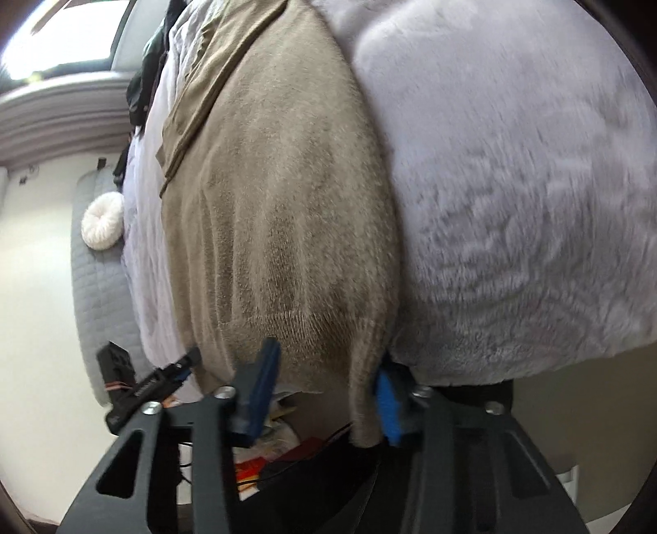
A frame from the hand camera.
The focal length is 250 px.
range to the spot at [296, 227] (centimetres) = 11.4
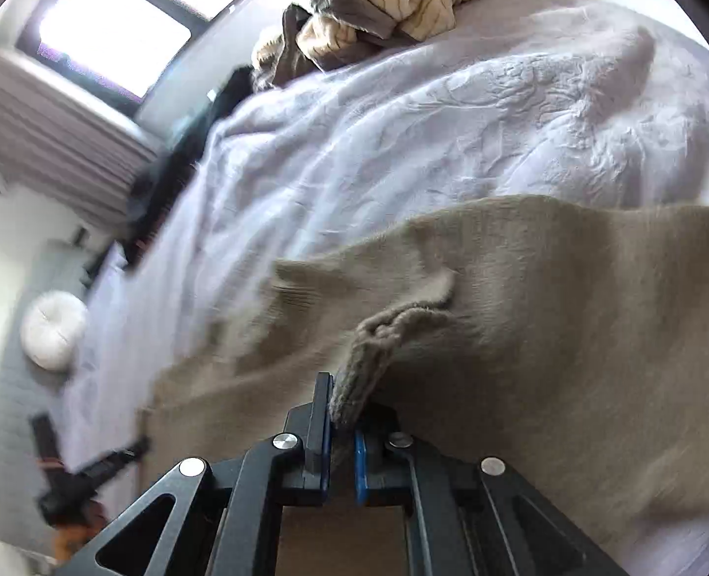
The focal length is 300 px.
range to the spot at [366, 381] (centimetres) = 9.3
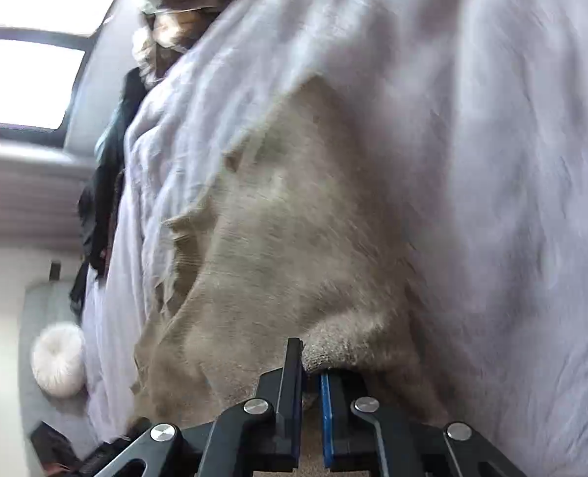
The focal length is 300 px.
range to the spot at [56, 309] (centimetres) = 126.7
